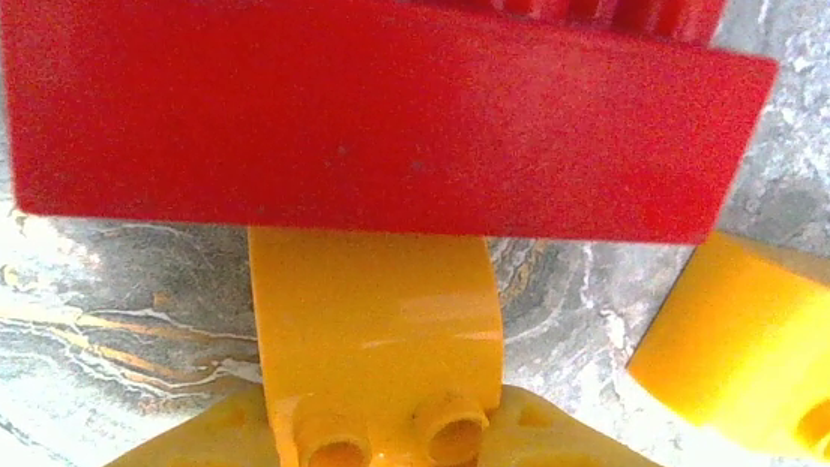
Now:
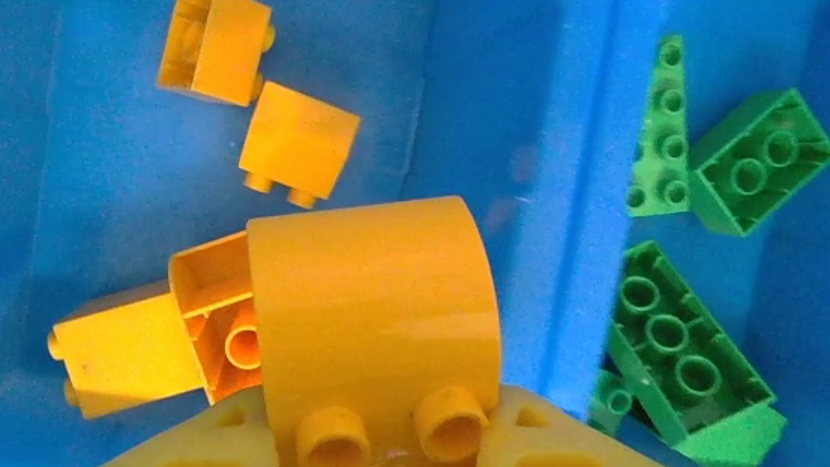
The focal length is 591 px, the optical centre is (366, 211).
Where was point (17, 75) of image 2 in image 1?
out of view
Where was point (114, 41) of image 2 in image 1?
out of view
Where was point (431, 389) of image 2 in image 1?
moved
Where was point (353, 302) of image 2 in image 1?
moved
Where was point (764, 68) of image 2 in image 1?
out of view
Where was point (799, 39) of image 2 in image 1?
out of view
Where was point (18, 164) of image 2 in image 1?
out of view
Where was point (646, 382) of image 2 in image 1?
out of view
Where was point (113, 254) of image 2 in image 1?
out of view
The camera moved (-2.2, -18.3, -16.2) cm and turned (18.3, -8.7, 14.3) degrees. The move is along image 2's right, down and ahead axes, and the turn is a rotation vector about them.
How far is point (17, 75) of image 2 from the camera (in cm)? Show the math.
Match in image 1: out of view, so can't triangulate
Estimated depth ≈ 17.5 cm
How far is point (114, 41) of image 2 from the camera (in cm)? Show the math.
Match in image 1: out of view, so can't triangulate
Estimated depth ≈ 20.0 cm
